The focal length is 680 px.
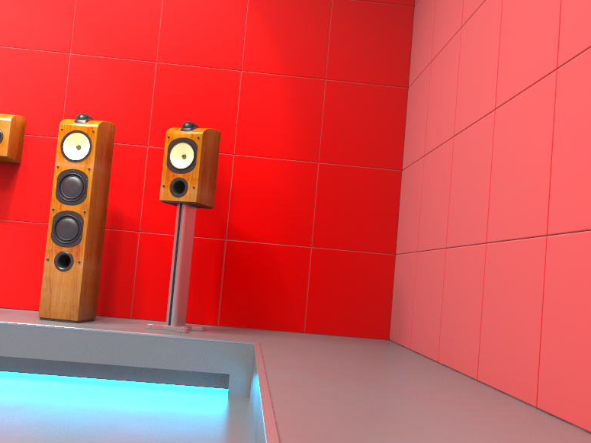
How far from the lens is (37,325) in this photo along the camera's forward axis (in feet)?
9.95

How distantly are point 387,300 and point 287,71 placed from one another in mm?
1469

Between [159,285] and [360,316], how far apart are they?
46.2 inches

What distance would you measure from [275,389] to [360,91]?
2526mm

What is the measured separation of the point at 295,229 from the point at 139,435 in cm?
192

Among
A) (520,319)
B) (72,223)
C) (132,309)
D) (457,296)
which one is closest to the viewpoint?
(520,319)

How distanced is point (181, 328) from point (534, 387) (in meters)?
1.80

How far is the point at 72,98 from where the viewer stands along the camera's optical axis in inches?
154

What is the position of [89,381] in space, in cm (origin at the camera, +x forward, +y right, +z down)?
(313, -96, 75)

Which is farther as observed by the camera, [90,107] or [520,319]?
[90,107]

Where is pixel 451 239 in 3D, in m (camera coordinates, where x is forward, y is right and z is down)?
(2.91, 0.67, 0.08)

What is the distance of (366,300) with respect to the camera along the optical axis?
3946 millimetres

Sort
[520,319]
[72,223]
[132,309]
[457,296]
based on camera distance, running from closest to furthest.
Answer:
[520,319] → [457,296] → [72,223] → [132,309]

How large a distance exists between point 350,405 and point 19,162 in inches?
111

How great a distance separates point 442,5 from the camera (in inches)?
135

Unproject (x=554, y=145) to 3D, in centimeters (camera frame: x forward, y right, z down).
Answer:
(200, 76, -22)

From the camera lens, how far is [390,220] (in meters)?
3.99

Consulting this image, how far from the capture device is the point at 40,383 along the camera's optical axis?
2.98 meters

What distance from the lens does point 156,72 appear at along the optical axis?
3958 mm

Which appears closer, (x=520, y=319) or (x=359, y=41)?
(x=520, y=319)

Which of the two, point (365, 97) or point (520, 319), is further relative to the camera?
point (365, 97)

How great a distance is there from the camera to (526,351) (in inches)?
80.9

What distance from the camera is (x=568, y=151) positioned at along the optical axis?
6.26 feet
